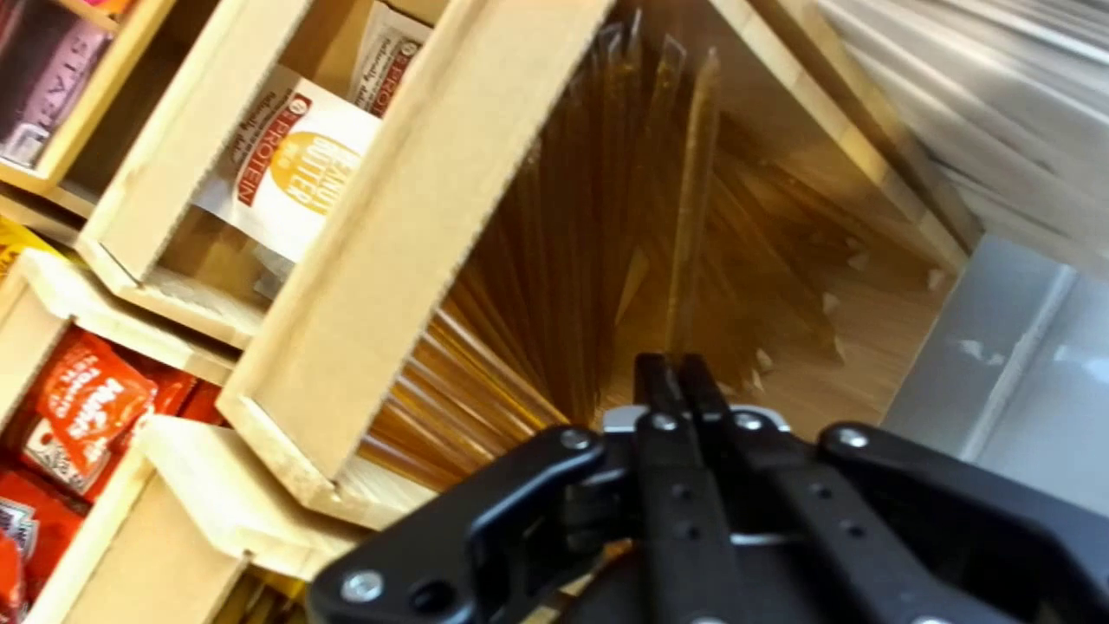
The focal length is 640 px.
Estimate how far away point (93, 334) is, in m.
0.22
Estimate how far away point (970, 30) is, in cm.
17.0
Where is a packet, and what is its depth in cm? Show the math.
Location: (271, 189)
Opposite edges: (245, 232), (329, 93)
Span in the image = sqrt((329 - 245)^2 + (232 - 93)^2) = 162 px
True span ≈ 6.7 cm
Distance from the camera = focal length * true span / span in the image = 640 * 6.7 / 162 = 26.5 cm
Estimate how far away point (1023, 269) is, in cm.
25.2
